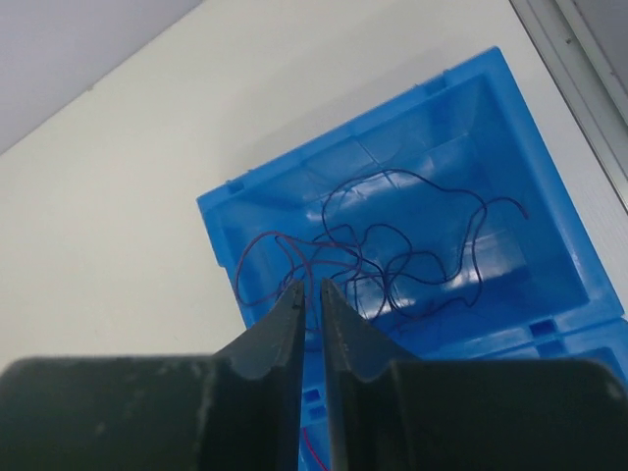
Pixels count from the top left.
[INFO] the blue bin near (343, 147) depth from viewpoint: 0.243 m
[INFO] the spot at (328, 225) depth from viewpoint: 0.343 m
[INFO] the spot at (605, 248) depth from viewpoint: 0.279 m
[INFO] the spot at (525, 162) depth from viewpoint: 0.201 m
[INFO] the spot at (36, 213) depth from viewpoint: 0.464 m
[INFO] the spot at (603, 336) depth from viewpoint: 0.186 m
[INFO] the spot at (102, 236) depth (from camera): 0.430 m
